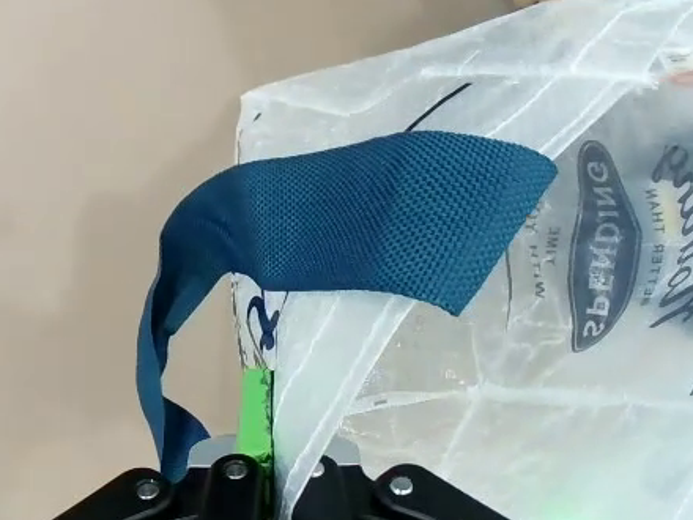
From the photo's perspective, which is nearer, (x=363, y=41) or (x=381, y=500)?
(x=381, y=500)

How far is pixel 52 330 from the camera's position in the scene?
1.091ft

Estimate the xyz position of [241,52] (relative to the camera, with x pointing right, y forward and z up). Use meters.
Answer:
(-0.075, 0.403, 0.156)

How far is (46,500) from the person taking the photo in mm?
322

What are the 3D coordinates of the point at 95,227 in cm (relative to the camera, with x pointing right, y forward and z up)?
(-16.4, 34.9, 2.2)

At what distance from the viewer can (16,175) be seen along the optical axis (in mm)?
324

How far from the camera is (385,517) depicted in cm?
10.1

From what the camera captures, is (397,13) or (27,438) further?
(397,13)

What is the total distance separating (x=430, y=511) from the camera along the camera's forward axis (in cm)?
9.9

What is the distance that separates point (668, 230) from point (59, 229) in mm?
390

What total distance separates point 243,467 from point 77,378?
28.3 cm

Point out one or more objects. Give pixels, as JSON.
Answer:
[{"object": "navy strap", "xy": [366, 218]}]

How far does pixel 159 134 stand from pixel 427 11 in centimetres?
27.9

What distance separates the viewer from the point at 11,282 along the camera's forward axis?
0.32m

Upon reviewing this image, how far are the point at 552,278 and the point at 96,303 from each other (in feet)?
1.03

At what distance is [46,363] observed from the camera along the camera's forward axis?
330 mm

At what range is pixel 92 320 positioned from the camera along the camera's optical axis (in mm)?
346
